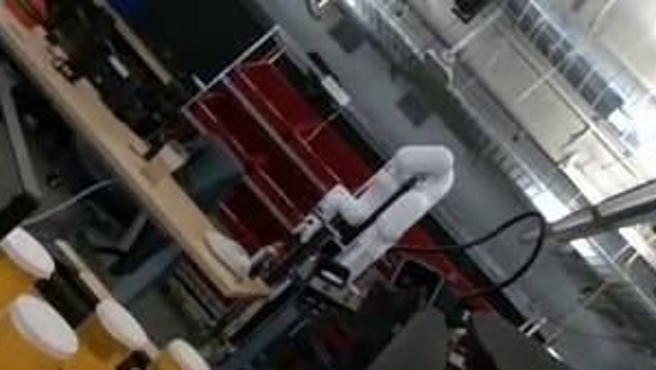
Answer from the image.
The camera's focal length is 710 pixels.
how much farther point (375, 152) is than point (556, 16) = 0.93 m
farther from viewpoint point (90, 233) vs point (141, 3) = point (141, 3)
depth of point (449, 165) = 2.50 m
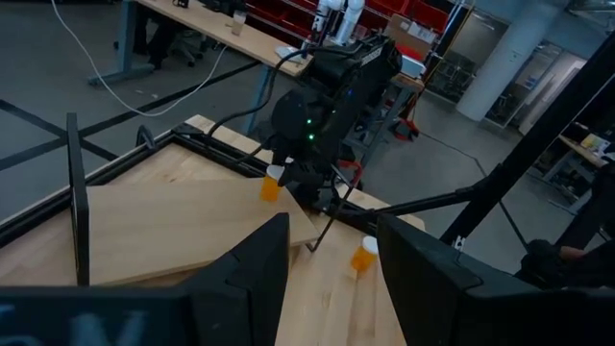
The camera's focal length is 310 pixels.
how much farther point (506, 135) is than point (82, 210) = 5.28 m
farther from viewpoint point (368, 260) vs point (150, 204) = point (368, 260)
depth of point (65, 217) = 0.50 m
